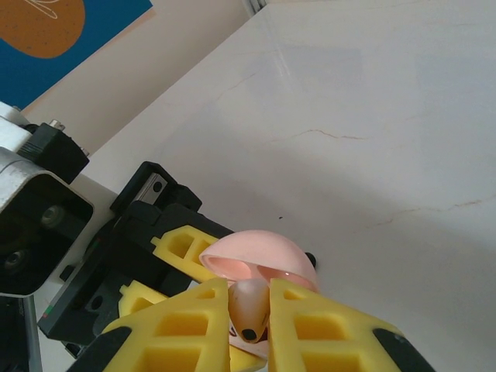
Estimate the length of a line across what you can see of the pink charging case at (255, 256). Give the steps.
Physical span ≈ 3.8 cm
Edge pixels: (204, 250), (311, 263)
Apparent span = sqrt((311 - 204)^2 + (263 - 250)^2) = 108 px
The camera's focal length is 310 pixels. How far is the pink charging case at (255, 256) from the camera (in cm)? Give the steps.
Distance from the camera = focal length * physical span / apparent span = 310 * 3.8 / 108 = 10.9 cm
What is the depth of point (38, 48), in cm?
55.4
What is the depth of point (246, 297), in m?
0.08
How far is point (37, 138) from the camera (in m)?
0.11
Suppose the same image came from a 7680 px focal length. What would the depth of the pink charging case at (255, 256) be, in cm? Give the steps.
Distance from the camera = focal length * physical span / apparent span = 7680 * 3.8 / 108 = 270.2 cm
